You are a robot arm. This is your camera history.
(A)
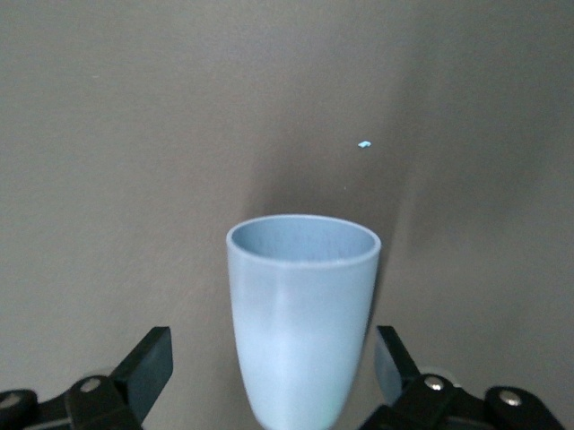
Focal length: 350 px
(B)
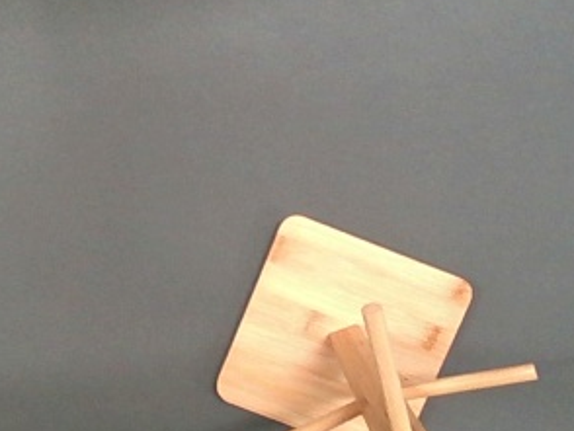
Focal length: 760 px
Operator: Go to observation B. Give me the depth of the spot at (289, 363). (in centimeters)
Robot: 60.6 centimeters
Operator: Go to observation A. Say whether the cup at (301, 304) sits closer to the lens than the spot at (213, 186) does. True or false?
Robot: true
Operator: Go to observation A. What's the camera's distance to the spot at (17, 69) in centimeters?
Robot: 20.5 centimeters
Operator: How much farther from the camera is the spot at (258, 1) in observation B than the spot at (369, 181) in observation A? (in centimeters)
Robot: 37.2 centimeters
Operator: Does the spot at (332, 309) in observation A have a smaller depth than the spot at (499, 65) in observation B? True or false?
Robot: true
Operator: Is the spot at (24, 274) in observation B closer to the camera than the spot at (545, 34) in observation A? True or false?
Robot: false
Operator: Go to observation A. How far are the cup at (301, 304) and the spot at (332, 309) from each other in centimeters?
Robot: 1.6 centimeters
